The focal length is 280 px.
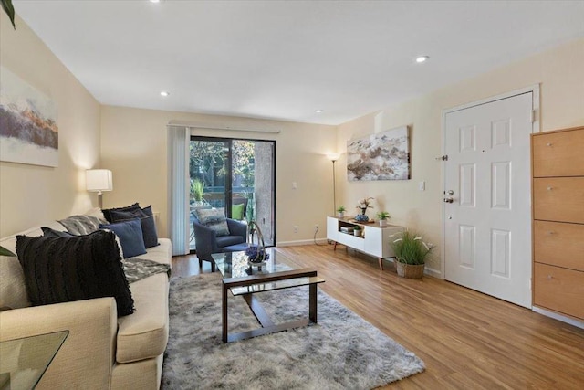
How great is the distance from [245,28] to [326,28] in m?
0.65

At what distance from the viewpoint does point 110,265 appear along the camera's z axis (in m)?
1.46

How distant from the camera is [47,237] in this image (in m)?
1.60

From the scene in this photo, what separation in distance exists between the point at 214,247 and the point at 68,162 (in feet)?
6.18

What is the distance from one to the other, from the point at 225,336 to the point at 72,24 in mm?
2661

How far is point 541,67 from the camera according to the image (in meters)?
2.60

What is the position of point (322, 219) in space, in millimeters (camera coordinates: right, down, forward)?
(625, 504, 5766)

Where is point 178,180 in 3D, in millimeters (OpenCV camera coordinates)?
(-1877, -241, 4660)

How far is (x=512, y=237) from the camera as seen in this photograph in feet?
9.24

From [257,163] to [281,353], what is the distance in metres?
3.89

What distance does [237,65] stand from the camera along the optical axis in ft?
9.57

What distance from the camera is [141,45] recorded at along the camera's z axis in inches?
98.3

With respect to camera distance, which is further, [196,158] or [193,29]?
[196,158]

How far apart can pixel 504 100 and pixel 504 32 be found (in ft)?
2.69

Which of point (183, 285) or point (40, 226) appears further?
point (183, 285)

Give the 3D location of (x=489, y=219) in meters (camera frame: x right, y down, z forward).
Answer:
(2.11, 0.26, 3.01)

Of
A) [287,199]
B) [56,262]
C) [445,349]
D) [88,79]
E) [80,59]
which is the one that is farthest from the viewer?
[287,199]

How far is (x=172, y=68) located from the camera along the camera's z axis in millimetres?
3004

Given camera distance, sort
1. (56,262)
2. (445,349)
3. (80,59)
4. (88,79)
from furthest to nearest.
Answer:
(88,79), (80,59), (445,349), (56,262)

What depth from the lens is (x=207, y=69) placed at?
3.03 m

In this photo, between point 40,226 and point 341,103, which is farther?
point 341,103

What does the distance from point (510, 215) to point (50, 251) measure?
3.68m

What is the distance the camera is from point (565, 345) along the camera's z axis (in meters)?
2.04
